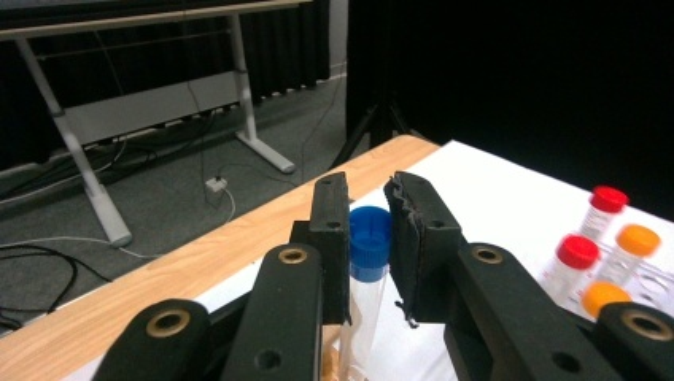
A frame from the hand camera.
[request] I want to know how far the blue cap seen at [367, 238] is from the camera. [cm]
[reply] 9.3 centimetres.
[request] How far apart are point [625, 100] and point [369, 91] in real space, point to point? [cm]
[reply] 91.0 centimetres.
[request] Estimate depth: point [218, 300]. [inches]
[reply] 12.8 inches.
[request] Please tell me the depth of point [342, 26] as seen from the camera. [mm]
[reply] 2576 millimetres.
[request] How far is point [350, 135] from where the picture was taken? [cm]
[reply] 158.5 centimetres.
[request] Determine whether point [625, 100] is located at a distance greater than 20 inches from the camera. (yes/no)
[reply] Yes.
